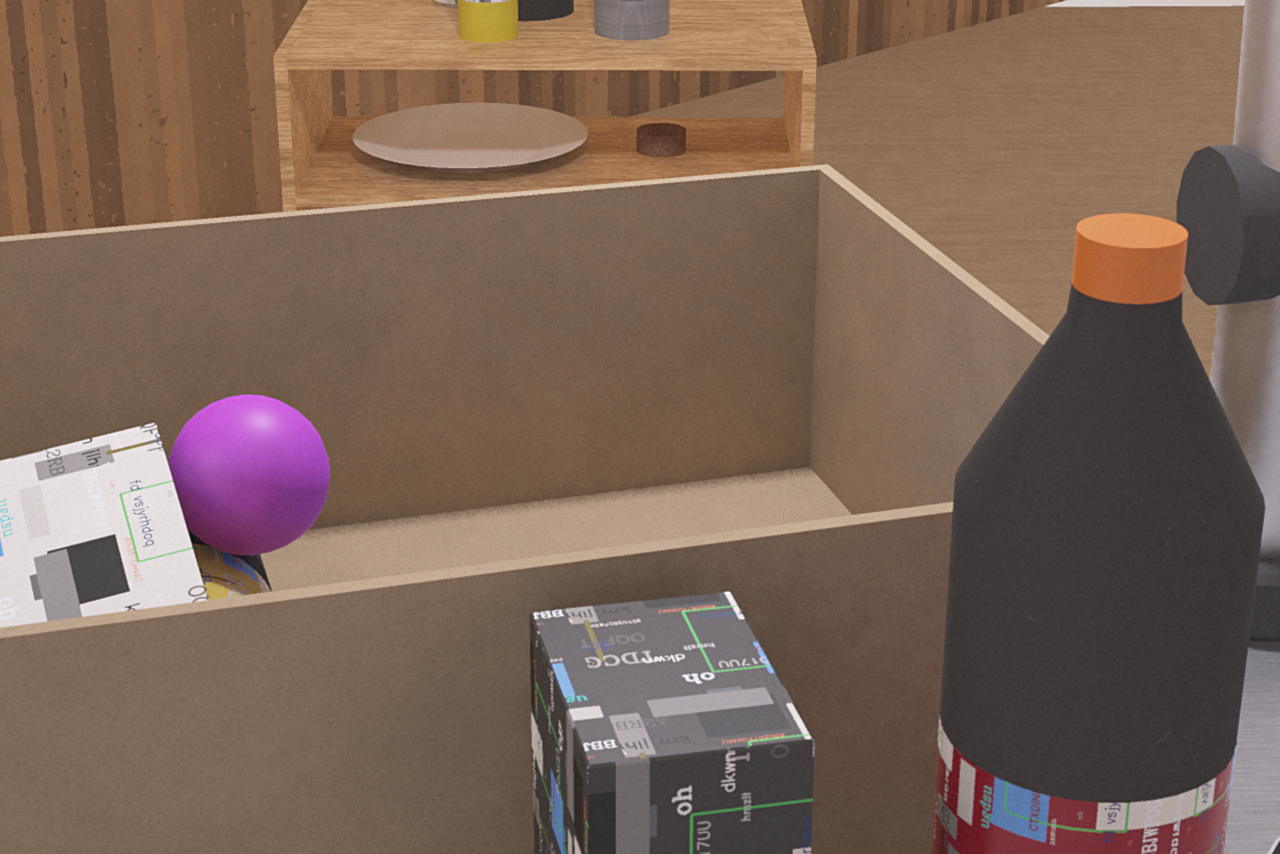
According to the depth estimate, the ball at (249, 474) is 90.8cm from the camera.
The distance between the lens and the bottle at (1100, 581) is 61.5cm.
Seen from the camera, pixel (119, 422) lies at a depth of 109.8cm.
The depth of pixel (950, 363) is 102.2cm.
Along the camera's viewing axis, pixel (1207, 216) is 100.6cm out.
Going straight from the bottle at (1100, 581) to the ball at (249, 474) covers 40.8cm.
